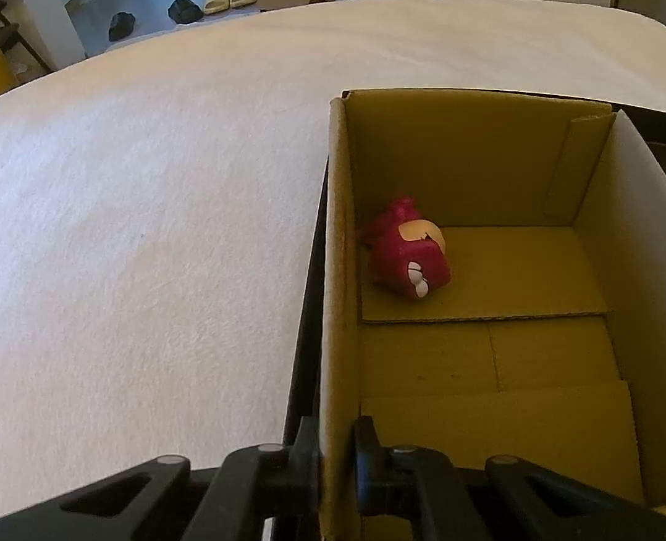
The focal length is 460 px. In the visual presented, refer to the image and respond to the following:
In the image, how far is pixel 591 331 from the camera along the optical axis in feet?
0.69

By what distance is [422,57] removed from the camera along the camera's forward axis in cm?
40.1

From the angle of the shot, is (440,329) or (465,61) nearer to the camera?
(440,329)

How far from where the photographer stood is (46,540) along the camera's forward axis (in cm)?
5.3

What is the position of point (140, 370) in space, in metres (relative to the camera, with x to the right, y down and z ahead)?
(-0.109, 0.054, 0.239)

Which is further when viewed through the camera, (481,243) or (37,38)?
(37,38)

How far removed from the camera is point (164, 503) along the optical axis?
72 millimetres

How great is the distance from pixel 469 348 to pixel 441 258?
0.152ft

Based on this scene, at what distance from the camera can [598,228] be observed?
0.22 meters

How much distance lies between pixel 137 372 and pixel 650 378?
0.867 feet

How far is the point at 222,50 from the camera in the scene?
458 millimetres

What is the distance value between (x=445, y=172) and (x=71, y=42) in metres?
1.78

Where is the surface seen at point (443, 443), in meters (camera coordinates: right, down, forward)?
(0.049, 0.075, 0.188)

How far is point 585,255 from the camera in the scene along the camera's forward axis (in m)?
0.24

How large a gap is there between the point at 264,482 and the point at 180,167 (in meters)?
0.31

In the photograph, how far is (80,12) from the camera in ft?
6.62

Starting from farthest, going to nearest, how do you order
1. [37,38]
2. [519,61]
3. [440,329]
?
1. [37,38]
2. [519,61]
3. [440,329]

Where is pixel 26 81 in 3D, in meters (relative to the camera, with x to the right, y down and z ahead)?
(-1.035, -0.676, 1.224)

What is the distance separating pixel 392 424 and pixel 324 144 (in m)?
0.21

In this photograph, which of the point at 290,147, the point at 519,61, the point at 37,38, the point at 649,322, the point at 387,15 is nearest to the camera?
the point at 649,322

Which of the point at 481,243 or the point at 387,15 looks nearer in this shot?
the point at 481,243

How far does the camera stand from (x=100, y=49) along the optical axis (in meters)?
1.56

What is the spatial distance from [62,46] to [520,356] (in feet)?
5.90
